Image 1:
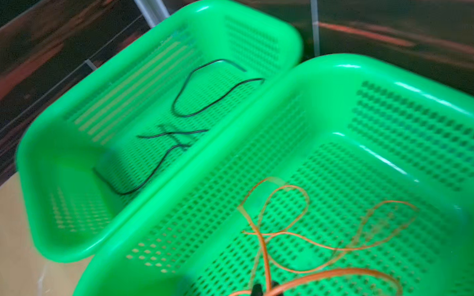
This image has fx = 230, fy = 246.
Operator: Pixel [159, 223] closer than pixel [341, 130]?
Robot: Yes.
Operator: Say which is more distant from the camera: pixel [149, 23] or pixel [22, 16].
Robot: Pixel [149, 23].
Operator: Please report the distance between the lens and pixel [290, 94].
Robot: ~256 millimeters.
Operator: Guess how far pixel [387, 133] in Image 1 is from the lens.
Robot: ~238 millimeters.
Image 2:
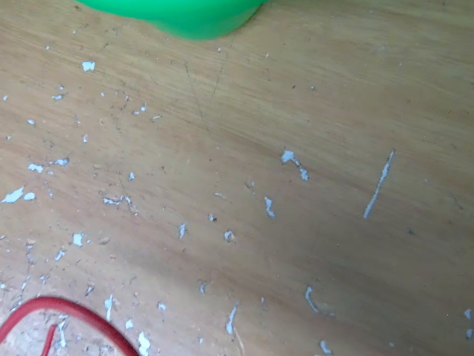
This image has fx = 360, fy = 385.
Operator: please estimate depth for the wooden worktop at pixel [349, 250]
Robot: ~183 millimeters.
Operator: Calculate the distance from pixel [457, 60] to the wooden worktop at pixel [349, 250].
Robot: ~96 millimeters.
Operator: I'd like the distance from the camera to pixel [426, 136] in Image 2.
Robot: ~190 millimeters.
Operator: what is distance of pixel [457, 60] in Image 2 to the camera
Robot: ~194 millimeters.
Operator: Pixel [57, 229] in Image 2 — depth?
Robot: ~179 millimeters.
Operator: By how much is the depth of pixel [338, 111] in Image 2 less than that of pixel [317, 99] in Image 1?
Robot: 79 millimeters.
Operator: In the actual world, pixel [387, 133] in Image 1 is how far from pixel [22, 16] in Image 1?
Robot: ~656 millimeters.
